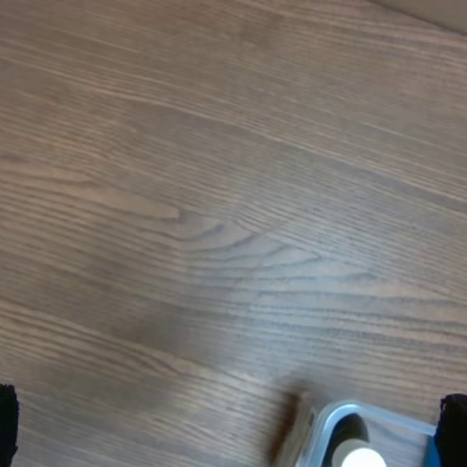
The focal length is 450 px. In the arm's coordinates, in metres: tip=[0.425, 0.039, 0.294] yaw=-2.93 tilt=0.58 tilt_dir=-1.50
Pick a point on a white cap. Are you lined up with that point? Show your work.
White cap: pixel (358, 463)
Going straight down, the gripper lands at: (193, 328)
Offset right in the picture ≈ 0.101 m
Offset up in the picture ≈ -0.076 m
Picture right, in the arm's axes = (cos(yaw), sin(yaw)) = (cos(-2.93), sin(-2.93)) = (-0.978, -0.210)
Picture up, in the arm's axes = (-sin(yaw), cos(yaw)) = (0.210, -0.978)
Move = offset right × picture right + offset up × picture up = 0.101 × (-0.978, -0.210) + (-0.076) × (0.210, -0.978) = (-0.115, 0.053) m
Goal = tip + move = (0.425, 0.039) + (-0.115, 0.053) = (0.310, 0.092) m
Length of the move = √((-0.115)² + 0.053²) = 0.127 m
Lined up (within 0.02 m)? 0.127 ≥ 0.02, so no
